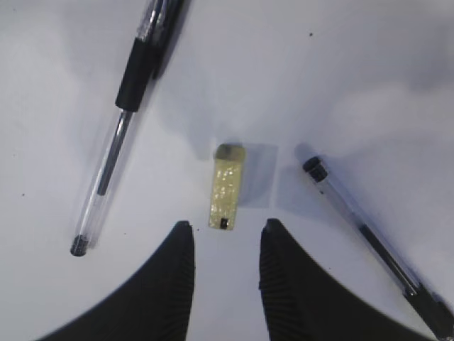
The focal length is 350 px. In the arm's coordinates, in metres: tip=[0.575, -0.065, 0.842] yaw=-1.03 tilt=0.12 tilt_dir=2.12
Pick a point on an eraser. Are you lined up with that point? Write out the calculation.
Eraser: pixel (228, 187)
Where the gripper would land: (231, 193)
Error right in the picture: about -0.001 m
Error up in the picture: about 0.003 m
Picture right, in the arm's axes = (cos(yaw), sin(yaw)) = (cos(-1.03), sin(-1.03)) = (0.515, -0.857)
Picture up, in the arm's axes = (-sin(yaw), cos(yaw)) = (0.857, 0.515)
Move = error right * picture right + error up * picture up = -0.001 * (0.515, -0.857) + 0.003 * (0.857, 0.515) = (0.002, 0.002) m
Target = tip + move = (0.575, -0.065) + (0.002, 0.002) = (0.577, -0.063) m
Length of the move = sqrt(0.002^2 + 0.002^2) = 0.003 m
Lined up (within 0.02 m)? 0.003 < 0.02, so yes
